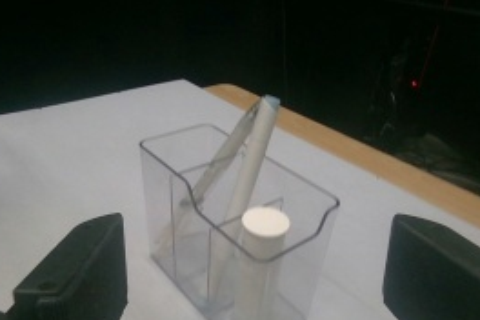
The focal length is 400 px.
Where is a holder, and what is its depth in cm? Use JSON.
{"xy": [246, 279], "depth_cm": 21.3}
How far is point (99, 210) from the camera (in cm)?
37.6
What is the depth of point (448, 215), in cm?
39.0
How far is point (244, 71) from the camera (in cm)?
132.8
